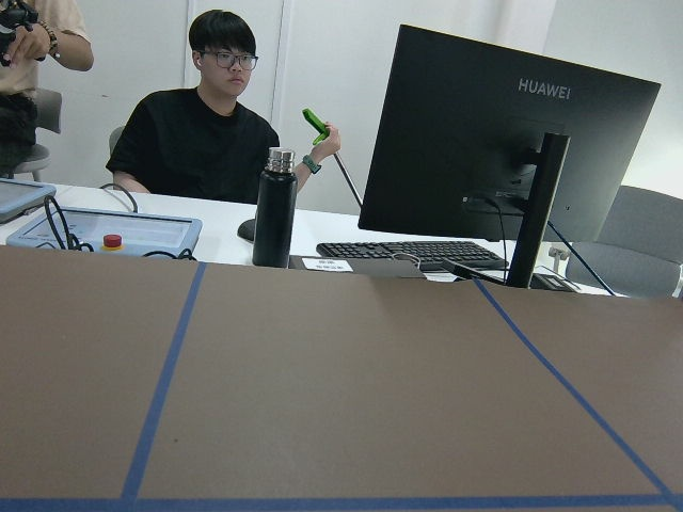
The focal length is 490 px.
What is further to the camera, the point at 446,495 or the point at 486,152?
the point at 486,152

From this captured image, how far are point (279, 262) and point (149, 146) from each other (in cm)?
79.7

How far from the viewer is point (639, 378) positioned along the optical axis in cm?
55.0

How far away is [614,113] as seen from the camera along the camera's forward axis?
2.850 ft

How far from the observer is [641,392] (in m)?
0.521

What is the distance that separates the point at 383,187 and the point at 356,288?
204 millimetres

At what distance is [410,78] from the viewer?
727mm

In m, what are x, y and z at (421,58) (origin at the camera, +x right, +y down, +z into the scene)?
(0.116, -0.287, 0.720)

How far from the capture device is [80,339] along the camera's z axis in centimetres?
45.7

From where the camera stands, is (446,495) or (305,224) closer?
(446,495)

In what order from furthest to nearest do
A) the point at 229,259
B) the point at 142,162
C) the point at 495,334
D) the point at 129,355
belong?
the point at 142,162 > the point at 229,259 > the point at 495,334 > the point at 129,355

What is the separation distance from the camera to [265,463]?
0.351 metres

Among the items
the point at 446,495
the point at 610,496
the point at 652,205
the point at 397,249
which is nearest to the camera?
the point at 446,495

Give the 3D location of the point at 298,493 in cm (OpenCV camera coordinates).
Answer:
(-2.9, 16.1, 33.1)

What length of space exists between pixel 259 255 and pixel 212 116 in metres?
0.800

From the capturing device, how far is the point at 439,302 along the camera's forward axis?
0.662 meters

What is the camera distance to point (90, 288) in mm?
551

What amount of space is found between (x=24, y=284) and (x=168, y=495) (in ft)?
1.145

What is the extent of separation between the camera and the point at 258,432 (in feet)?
1.245

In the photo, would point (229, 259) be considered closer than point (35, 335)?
No

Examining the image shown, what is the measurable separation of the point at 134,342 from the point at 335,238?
73.1 centimetres

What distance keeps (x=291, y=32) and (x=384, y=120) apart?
1815mm

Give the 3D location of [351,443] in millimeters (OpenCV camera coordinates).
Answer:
(8, 147, 384)
